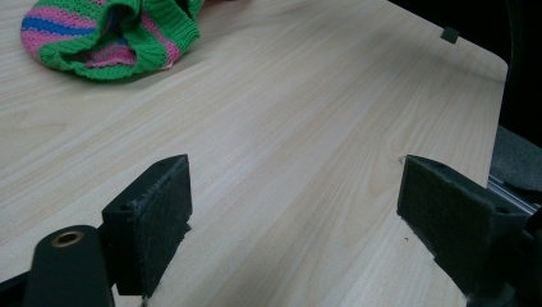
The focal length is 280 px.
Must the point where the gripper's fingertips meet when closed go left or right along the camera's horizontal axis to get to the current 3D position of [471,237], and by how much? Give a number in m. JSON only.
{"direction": "right", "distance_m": 0.040}

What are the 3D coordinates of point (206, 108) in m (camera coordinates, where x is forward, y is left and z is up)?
(0.197, 0.046, 0.032)

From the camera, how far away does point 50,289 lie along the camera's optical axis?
47 millimetres

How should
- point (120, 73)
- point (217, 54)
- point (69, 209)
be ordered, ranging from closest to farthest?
point (69, 209)
point (120, 73)
point (217, 54)

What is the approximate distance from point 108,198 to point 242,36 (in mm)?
192

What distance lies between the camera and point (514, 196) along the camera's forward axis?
1152mm

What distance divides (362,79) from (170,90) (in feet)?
0.58

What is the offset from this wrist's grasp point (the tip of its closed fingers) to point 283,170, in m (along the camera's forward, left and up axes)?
(0.065, 0.002, -0.003)

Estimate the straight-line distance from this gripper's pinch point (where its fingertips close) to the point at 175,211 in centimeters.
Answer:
5.0

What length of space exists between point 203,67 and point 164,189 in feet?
0.57

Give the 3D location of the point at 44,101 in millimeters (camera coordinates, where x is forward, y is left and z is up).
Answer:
(170, 140, 32)

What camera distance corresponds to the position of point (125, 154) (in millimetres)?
160

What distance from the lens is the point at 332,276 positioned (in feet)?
0.47

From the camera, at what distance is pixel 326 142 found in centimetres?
20.3

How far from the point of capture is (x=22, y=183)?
137mm

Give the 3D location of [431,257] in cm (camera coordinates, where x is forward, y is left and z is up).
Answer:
(16.3, -9.5, -6.1)

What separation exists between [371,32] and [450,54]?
11.0 centimetres

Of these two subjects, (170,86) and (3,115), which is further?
(170,86)

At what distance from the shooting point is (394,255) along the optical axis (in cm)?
15.9

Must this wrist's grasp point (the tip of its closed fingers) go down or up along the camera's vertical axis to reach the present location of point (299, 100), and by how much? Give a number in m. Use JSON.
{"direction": "up", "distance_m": 0.051}

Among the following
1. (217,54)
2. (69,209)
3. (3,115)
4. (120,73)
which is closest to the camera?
(69,209)

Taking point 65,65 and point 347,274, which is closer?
point 347,274

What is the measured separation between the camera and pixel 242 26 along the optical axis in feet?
0.91

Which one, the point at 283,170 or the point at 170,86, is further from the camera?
the point at 170,86

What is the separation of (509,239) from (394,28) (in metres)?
0.36

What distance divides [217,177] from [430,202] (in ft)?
0.37

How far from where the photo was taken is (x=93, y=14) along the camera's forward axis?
214 mm
